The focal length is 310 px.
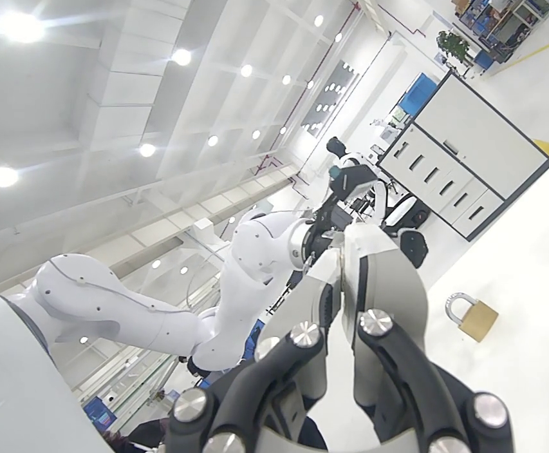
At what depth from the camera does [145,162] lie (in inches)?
190.69

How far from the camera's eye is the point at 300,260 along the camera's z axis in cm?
43.3

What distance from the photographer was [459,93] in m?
1.997

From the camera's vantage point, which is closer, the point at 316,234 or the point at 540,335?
the point at 540,335

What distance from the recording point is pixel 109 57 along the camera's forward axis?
354.9cm

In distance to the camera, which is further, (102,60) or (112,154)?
(112,154)

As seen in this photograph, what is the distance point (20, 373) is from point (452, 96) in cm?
249.9

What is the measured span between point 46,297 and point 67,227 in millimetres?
4554

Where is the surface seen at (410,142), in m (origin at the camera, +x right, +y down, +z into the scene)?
(1.028, -0.625, 2.175)

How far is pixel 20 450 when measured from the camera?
1.073ft

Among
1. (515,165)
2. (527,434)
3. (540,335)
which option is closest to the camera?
(527,434)

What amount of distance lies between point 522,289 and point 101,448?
0.571 metres

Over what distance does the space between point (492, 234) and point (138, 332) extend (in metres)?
0.630

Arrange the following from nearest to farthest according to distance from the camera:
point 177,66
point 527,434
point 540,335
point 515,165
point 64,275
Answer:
point 527,434 → point 540,335 → point 64,275 → point 515,165 → point 177,66

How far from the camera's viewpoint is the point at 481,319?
12.93 inches

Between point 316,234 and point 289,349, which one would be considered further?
point 316,234

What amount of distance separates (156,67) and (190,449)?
4585 mm

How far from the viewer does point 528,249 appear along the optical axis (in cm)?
35.2

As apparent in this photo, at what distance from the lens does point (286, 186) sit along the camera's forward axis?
6.483 meters

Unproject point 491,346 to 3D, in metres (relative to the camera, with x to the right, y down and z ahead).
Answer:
(0.250, 0.137, 0.303)

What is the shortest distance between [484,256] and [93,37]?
13.065 feet

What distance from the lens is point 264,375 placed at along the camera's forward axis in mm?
79

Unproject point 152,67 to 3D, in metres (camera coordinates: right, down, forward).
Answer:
(-1.379, -1.848, 3.971)
